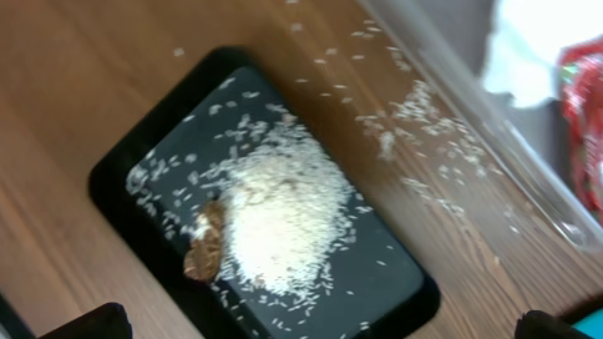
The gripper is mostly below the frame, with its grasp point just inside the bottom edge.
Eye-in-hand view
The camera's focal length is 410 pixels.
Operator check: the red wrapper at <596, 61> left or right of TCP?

Confirmed: right.

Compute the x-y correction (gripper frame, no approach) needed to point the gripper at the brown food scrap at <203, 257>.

It's 4.2 inches left and 5.5 inches down.

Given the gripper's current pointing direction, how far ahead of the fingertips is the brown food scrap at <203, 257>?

8.6 inches.

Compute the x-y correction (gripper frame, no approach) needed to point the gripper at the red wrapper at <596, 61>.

It's 7.3 inches right and 1.0 inches up.

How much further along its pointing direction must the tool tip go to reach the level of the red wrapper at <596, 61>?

About 8.4 inches along the axis.

